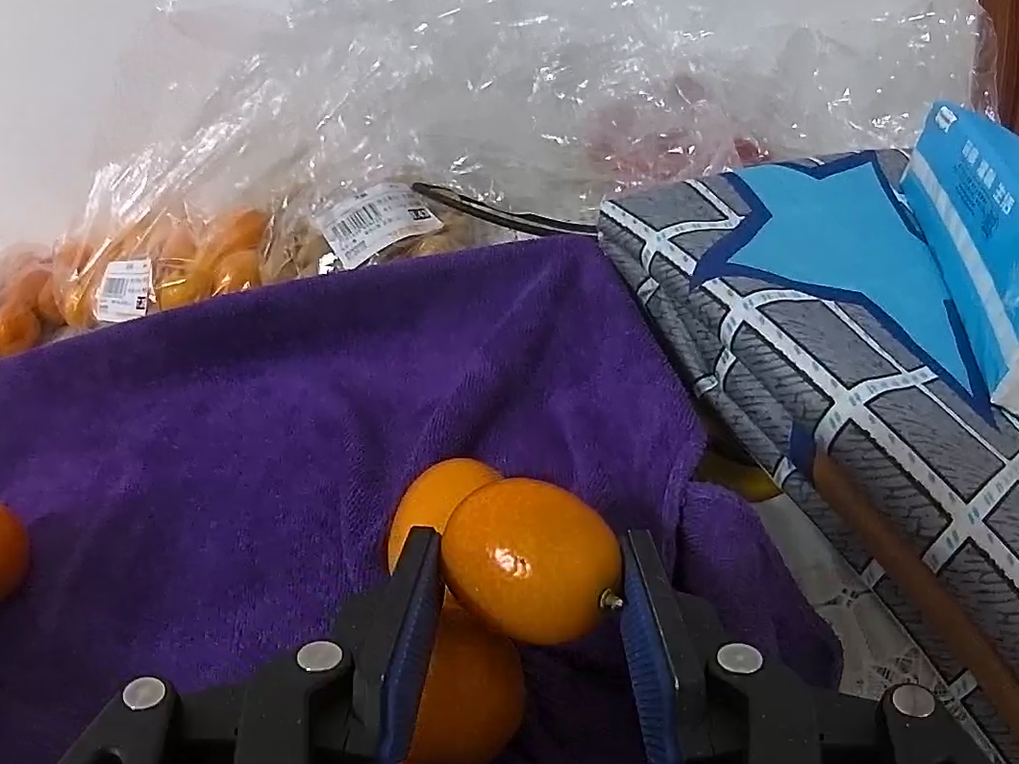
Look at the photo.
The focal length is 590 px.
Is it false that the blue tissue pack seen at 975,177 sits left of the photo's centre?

yes

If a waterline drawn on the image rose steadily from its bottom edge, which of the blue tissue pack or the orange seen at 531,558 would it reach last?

the blue tissue pack

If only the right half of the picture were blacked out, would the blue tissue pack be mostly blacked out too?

yes

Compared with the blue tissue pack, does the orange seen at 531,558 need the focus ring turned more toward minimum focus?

yes

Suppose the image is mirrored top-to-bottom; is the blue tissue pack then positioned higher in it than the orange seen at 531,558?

no

